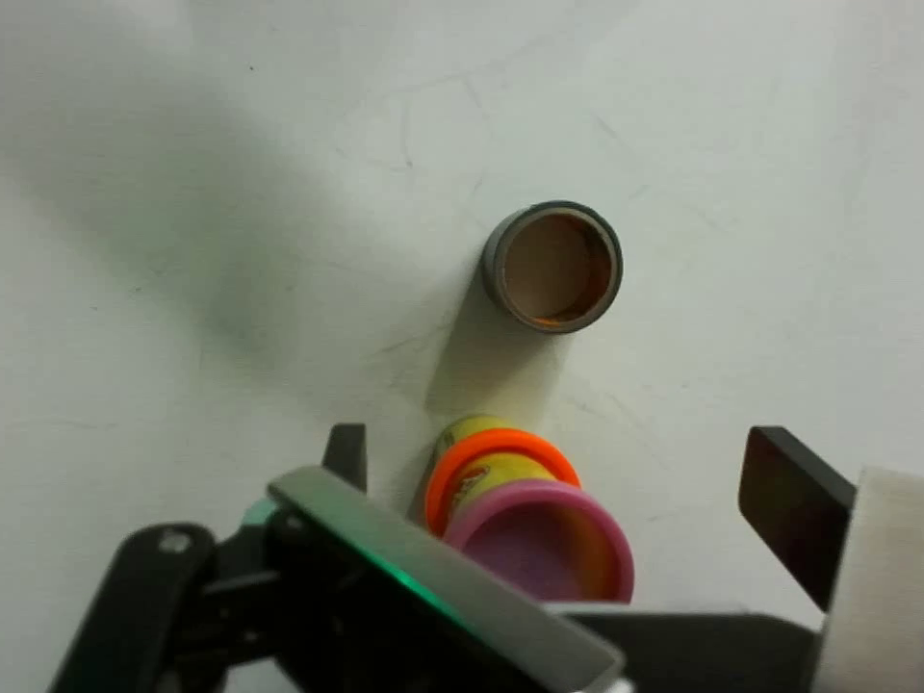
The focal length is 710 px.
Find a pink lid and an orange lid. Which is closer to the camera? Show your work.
Pink lid: at (533, 530), depth: about 18.7 cm
Orange lid: at (491, 441), depth: about 22.6 cm
Compare the depths: 18.7 < 22.6
Answer: pink lid
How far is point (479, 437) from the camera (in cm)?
22.8
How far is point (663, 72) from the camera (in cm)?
26.3
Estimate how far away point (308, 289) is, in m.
0.267
